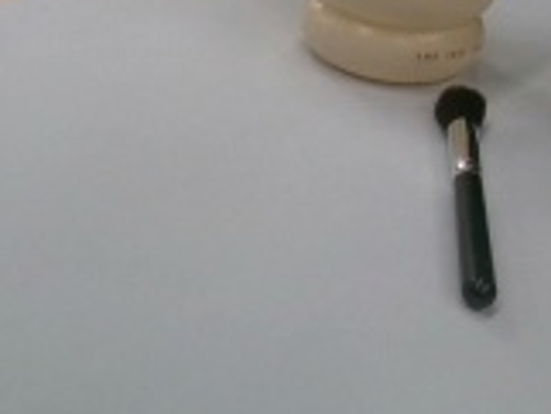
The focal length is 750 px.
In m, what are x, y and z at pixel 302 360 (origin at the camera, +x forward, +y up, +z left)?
(0.241, -0.048, -0.007)

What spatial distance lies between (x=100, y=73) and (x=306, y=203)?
0.476 feet

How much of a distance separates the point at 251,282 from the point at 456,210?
9.3 cm

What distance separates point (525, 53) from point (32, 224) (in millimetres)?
328

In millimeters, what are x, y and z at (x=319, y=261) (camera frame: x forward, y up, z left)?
(282, -20, -15)

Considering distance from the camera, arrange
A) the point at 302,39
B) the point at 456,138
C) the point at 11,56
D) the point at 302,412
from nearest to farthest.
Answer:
the point at 302,412 → the point at 456,138 → the point at 11,56 → the point at 302,39

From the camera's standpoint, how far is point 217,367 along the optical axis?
0.766ft

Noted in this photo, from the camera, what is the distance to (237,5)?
1.607 ft

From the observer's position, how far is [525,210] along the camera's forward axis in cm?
32.8

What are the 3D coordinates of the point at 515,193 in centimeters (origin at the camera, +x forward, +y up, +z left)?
(33.7, 0.7, -10.1)

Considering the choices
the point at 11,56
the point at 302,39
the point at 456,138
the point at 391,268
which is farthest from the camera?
the point at 302,39

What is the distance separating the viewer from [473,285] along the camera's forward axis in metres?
0.269

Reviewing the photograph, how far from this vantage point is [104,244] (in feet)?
0.896

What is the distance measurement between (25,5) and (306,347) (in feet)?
1.044

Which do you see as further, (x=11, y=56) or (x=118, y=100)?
(x=11, y=56)

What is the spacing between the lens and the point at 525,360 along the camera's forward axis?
255 mm

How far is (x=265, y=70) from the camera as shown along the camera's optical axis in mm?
412

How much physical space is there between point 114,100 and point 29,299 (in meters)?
0.145

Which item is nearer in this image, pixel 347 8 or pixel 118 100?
pixel 118 100

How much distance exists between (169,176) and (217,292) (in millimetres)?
73

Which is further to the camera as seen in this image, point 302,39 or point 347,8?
point 302,39

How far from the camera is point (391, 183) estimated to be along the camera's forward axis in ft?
1.088

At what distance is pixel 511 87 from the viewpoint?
1.398ft
